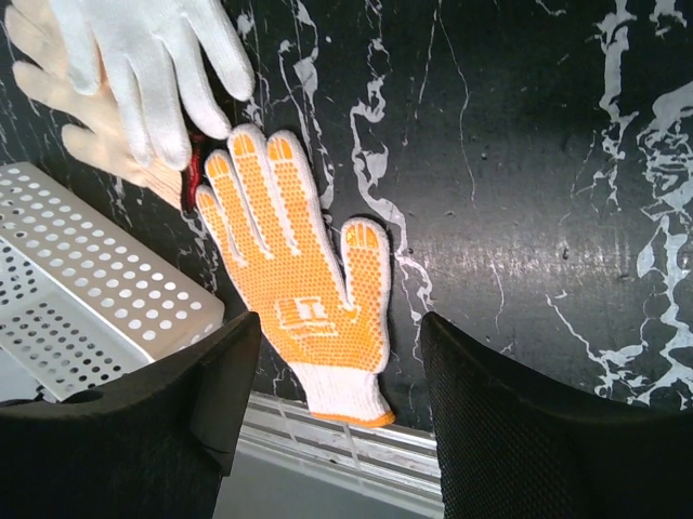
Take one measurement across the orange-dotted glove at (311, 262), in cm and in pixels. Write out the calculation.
Physical size: about 18.6 cm
Endpoints: (232, 131), (378, 372)
Apparent size = sqrt((378 - 232)^2 + (372 - 131)^2) = 282 px
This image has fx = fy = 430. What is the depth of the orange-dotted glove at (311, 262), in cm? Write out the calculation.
Distance from the camera = focal length * physical size / apparent size = 430 * 18.6 / 282 = 28.4 cm
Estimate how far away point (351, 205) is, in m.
0.257
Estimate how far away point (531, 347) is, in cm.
23.8
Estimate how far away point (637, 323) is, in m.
0.204
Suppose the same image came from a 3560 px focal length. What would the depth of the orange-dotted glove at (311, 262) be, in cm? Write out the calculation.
Distance from the camera = focal length * physical size / apparent size = 3560 * 18.6 / 282 = 234.8 cm
